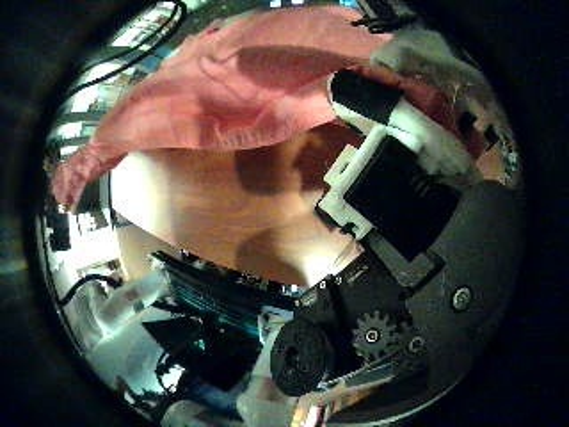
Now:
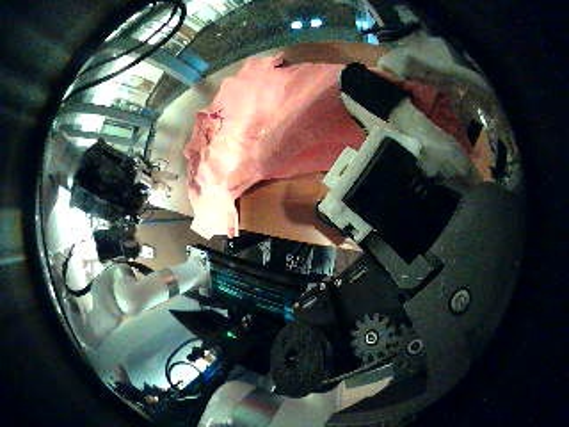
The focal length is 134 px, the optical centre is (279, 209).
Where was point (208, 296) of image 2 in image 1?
[177, 305]
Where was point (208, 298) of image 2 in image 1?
[177, 306]
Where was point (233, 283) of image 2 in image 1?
[195, 296]
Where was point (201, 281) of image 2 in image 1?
[166, 293]
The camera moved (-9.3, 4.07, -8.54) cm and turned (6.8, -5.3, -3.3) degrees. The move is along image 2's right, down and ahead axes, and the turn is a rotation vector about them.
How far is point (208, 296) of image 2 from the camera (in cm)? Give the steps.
In image 1: (177, 305)
Lens distortion: too large to triangulate
Depth: about 42.6 cm
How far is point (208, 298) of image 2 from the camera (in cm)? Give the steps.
In image 1: (177, 306)
Lens distortion: too large to triangulate
Depth: about 42.6 cm
